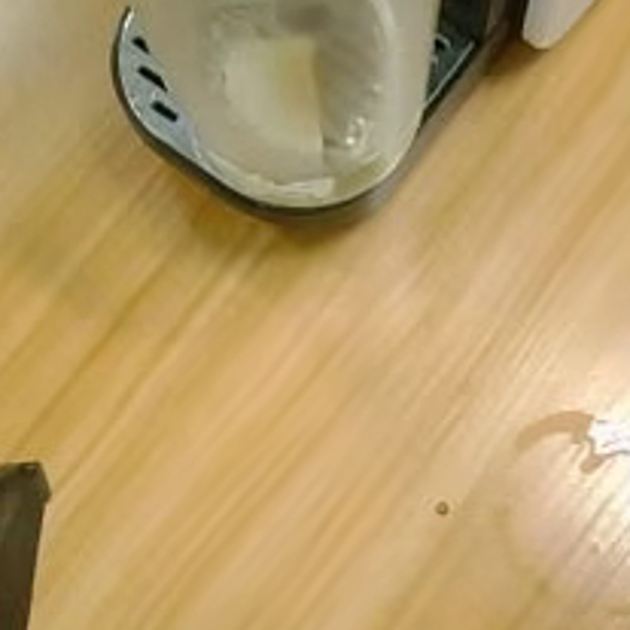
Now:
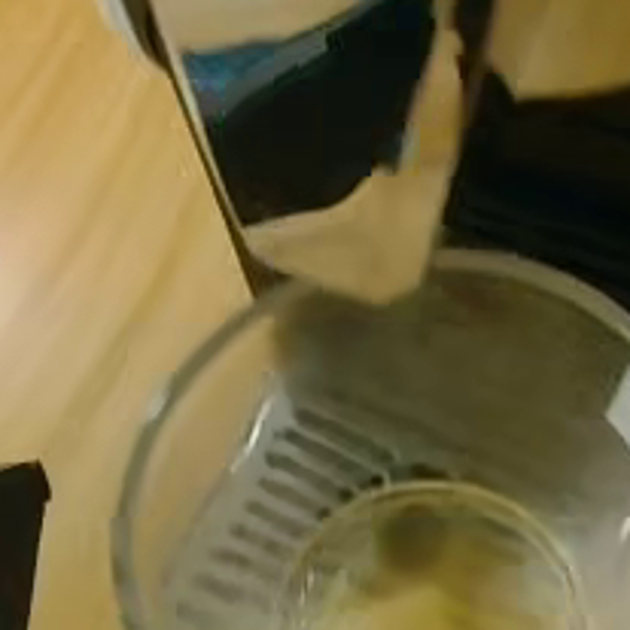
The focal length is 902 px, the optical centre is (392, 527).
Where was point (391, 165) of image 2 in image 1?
out of view
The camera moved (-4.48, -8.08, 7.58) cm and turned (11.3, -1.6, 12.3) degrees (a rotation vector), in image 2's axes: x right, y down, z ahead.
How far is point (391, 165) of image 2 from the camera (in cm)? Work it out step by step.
In image 1: out of view, so can't triangulate
Depth ≈ 7.0 cm
